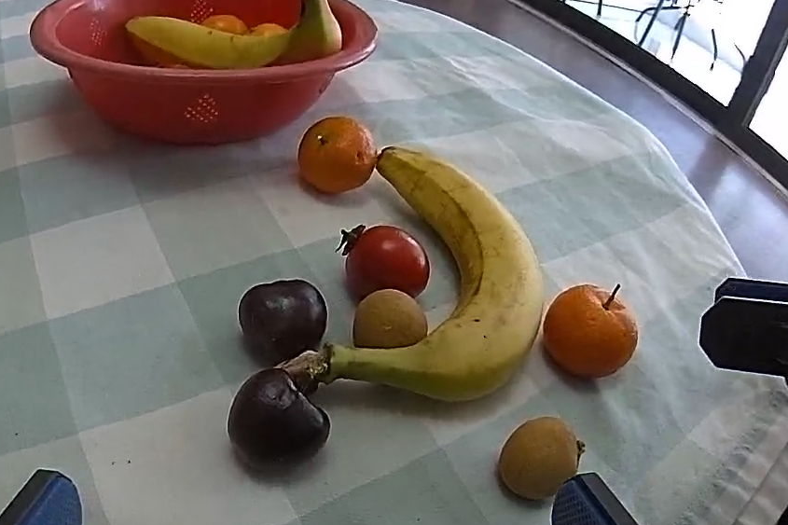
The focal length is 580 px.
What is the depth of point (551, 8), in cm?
219.5
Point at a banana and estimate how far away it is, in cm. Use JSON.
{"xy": [485, 341], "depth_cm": 18.8}
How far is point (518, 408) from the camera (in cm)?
20.3
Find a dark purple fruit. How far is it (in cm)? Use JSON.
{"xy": [278, 425], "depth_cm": 16.5}
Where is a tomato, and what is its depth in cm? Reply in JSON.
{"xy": [387, 257], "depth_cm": 21.3}
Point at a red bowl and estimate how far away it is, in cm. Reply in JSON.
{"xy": [81, 30], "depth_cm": 30.3}
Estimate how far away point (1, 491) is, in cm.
15.4
